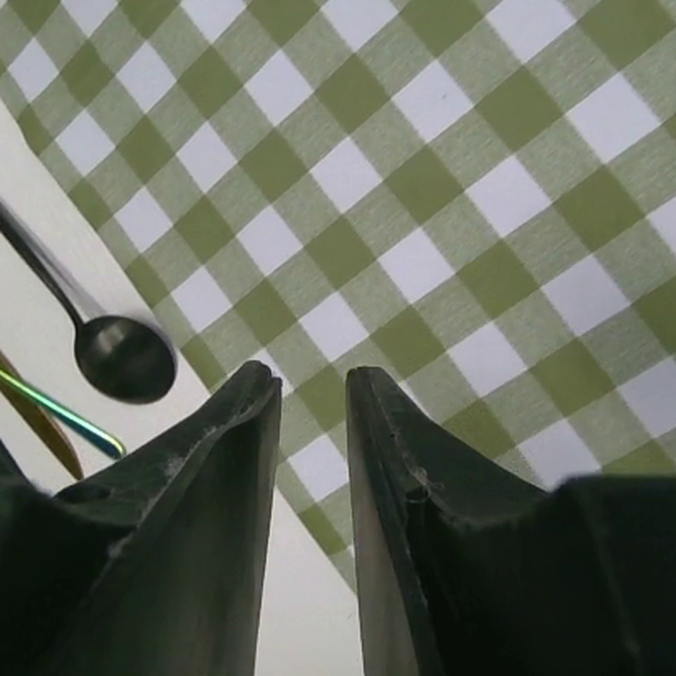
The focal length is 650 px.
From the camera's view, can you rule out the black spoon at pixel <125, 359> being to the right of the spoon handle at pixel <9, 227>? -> No
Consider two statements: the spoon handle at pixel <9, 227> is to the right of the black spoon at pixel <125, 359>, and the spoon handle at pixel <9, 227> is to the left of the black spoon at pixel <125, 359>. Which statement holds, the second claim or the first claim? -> The second claim
